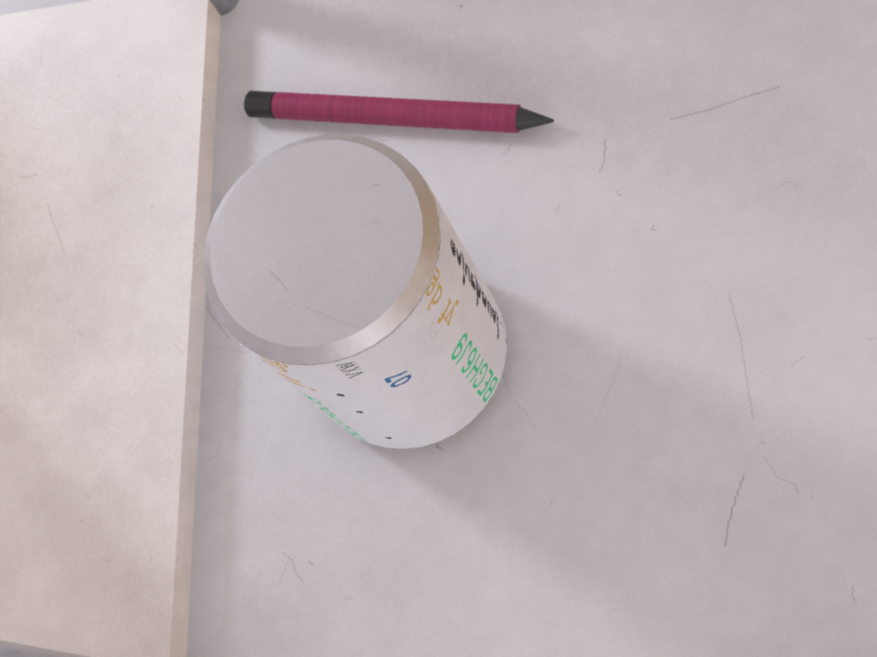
What is the distance between the camera and the spot at pixel x=441, y=192 in millimetres? No need to be exact. 496
What is the distance between the camera and the can near x=356, y=290 in millimetres? No need to be exact. 367
What is the distance between the camera and the spot at pixel x=54, y=267 in millimetres? No need to be exact. 512
